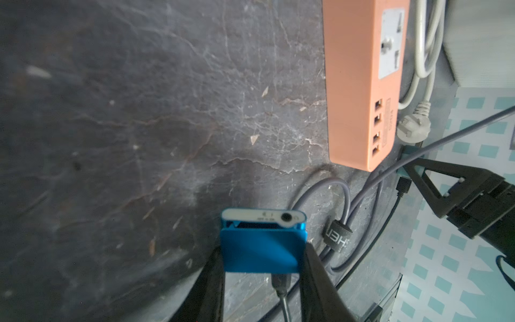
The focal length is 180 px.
<question>If the end effector travels 0.04 m straight along where it's pointed, does it stop short of the orange power strip at pixel (x=363, y=26)? (Y/N)</question>
<answer>Y</answer>
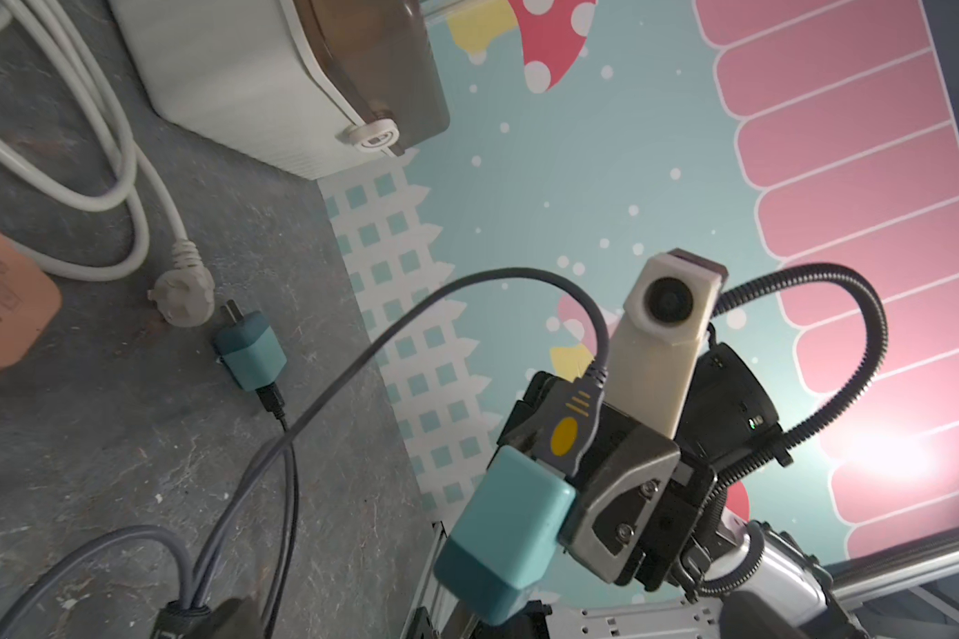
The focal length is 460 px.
<question>If the end effector travels 0.05 m straight along where it's pointed, does it stop short of the teal adapter at pixel (x=498, y=552)? (Y/N)</question>
<answer>N</answer>
